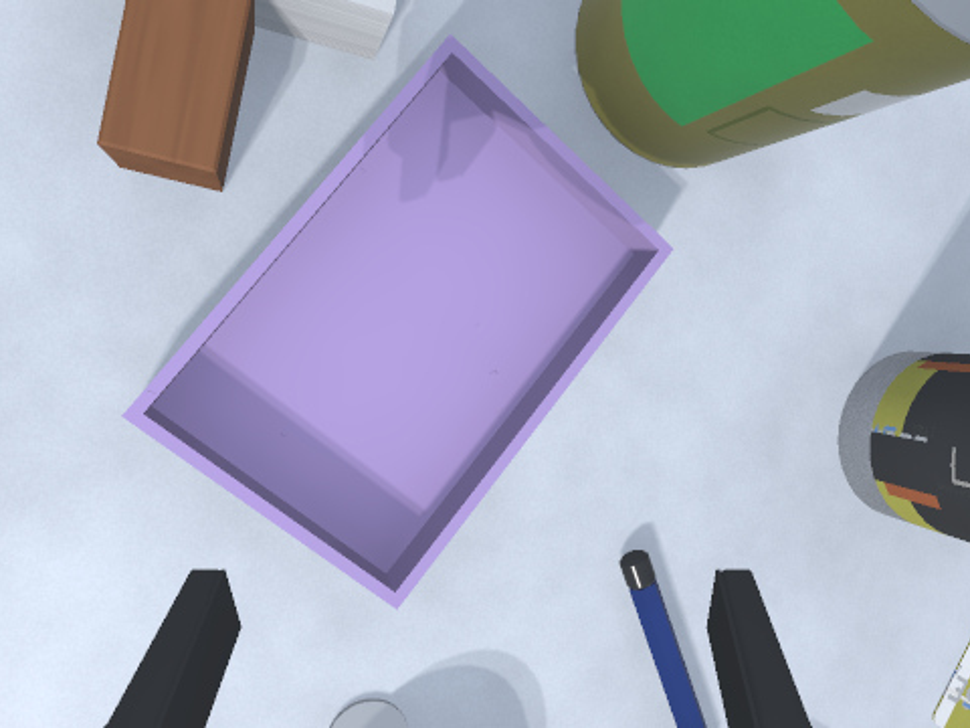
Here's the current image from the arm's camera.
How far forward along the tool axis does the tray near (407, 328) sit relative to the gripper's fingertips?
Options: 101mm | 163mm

101mm

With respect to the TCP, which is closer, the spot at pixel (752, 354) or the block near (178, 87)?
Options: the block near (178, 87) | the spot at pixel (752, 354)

the block near (178, 87)

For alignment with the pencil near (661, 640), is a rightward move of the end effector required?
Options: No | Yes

Yes

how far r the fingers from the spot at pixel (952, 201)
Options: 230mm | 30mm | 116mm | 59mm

230mm

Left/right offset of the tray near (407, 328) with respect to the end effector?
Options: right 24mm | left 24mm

left 24mm

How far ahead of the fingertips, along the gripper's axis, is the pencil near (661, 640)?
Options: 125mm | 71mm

71mm

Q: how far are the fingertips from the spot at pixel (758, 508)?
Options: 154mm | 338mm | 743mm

154mm

